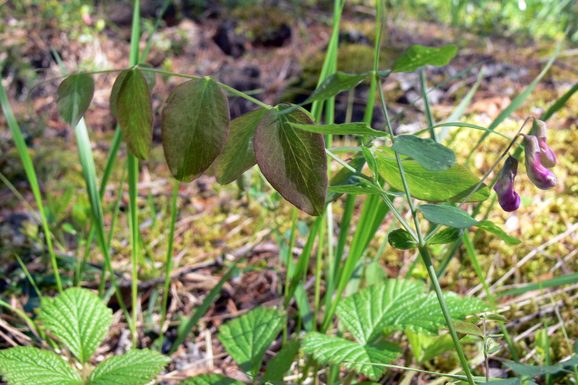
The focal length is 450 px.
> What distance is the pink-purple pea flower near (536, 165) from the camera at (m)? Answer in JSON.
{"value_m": 0.123}
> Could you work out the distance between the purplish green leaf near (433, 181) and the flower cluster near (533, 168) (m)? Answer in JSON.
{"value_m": 0.026}
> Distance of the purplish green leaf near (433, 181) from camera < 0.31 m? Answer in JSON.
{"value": true}
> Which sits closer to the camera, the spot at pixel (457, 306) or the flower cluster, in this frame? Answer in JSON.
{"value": "flower cluster"}
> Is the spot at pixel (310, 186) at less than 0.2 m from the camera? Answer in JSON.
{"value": true}
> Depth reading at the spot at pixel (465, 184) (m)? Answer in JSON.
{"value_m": 0.127}
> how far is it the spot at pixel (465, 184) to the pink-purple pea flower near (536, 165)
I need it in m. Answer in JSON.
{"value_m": 0.019}
